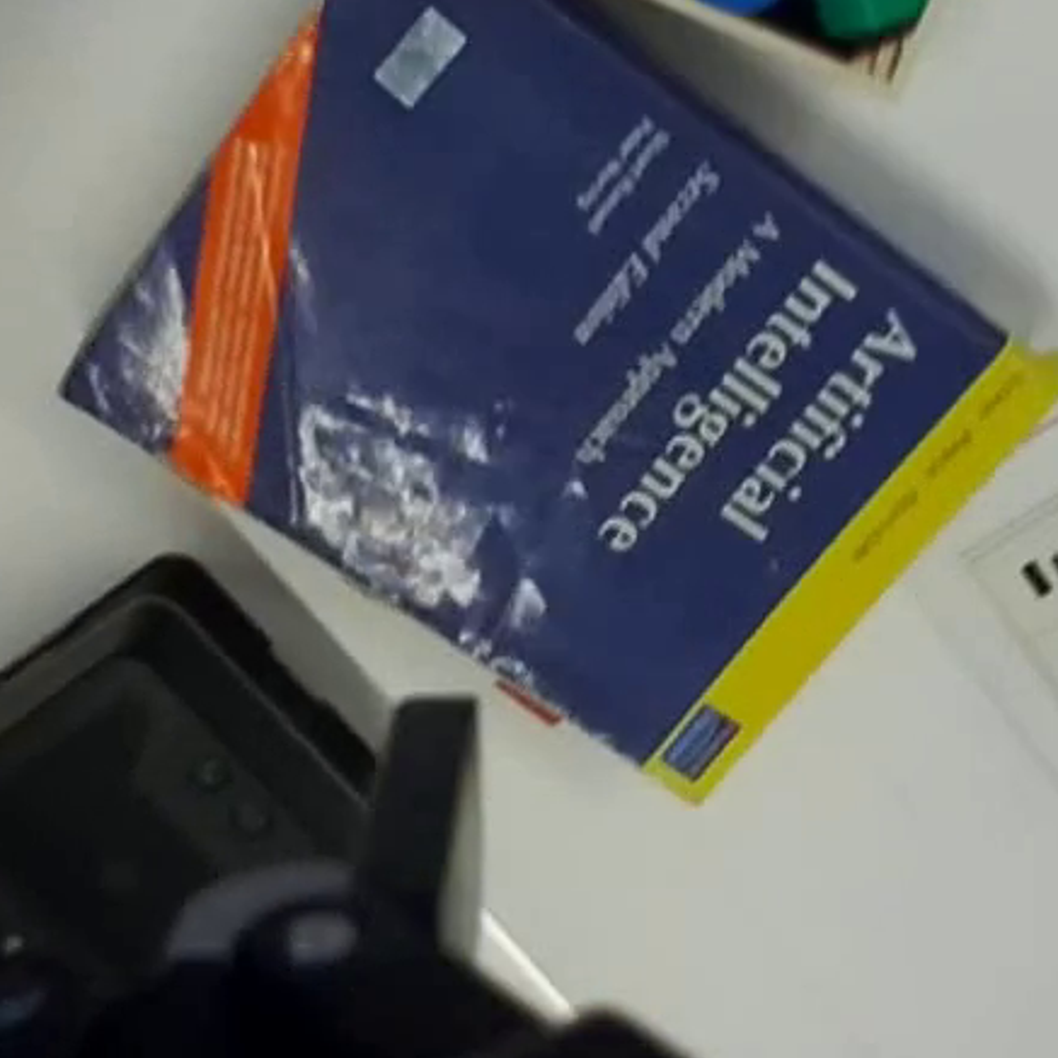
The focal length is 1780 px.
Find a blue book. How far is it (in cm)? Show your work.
Location: (533, 345)
Endpoints: (301, 172), (874, 602)
Apparent size = sqrt((874 - 301)**2 + (602 - 172)**2) = 716 px
True size ~ 21.8 cm
Distance = focal length * true size / apparent size = 1780 * 21.8 / 716 = 54.2 cm
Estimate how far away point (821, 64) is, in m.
0.497
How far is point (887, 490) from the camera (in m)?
0.546
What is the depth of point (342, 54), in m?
0.498
